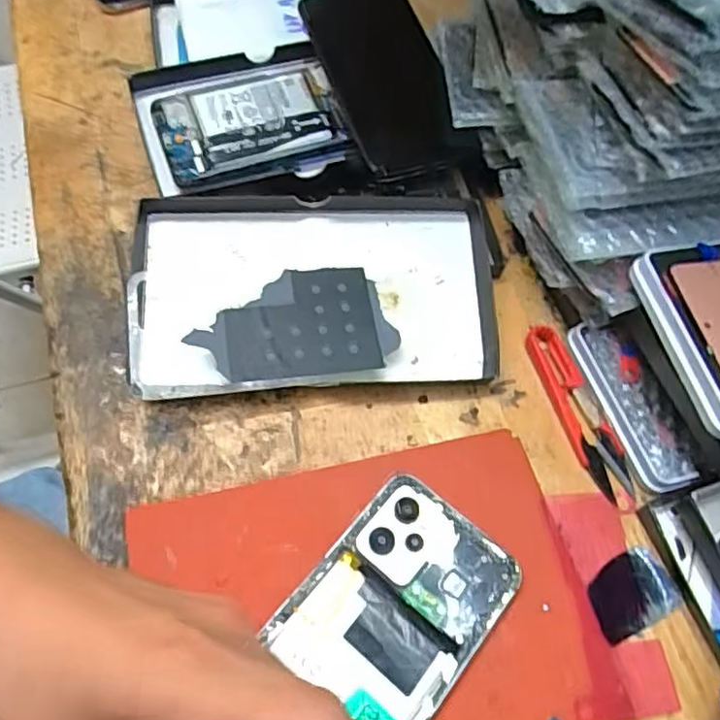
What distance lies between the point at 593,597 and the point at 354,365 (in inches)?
6.35

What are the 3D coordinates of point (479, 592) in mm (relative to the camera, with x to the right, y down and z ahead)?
(54, 106, 291)

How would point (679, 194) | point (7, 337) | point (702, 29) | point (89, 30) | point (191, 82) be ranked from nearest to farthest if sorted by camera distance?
point (702, 29) < point (679, 194) < point (191, 82) < point (89, 30) < point (7, 337)

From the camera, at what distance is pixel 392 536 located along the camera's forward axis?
29.9 cm

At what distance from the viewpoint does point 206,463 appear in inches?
12.81

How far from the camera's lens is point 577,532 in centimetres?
31.9

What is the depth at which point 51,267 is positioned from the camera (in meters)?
0.372

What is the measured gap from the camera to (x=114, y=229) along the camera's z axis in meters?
0.391

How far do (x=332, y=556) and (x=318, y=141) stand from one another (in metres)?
0.247

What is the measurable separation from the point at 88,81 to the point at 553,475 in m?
0.410

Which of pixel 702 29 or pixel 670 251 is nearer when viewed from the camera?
pixel 702 29

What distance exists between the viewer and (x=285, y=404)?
343 mm

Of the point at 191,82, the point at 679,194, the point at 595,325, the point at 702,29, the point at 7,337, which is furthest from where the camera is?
the point at 7,337

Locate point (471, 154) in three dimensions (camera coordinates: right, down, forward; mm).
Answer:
(70, -130, 401)

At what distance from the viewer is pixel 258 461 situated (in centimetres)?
32.8

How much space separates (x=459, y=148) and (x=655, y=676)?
304 millimetres

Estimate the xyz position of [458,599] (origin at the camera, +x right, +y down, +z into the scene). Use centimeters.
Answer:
(4.5, 10.8, 28.9)

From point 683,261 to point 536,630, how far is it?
18.9cm

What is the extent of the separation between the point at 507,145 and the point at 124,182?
24.7cm

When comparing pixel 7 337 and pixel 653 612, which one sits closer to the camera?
pixel 653 612

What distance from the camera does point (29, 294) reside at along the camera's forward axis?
0.712m

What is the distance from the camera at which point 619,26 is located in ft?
0.968

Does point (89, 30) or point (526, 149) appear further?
point (89, 30)
